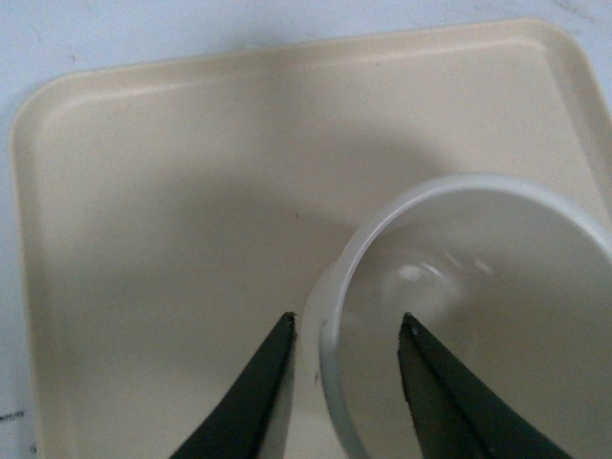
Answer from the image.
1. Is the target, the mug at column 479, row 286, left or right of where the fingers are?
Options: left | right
right
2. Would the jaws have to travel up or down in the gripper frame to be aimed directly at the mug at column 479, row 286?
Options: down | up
down
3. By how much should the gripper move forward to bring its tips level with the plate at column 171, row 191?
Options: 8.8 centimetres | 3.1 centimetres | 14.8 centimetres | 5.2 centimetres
8.8 centimetres
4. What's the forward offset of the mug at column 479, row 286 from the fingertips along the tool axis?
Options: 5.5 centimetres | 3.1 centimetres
5.5 centimetres
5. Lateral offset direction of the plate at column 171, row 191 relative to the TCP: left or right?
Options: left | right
left
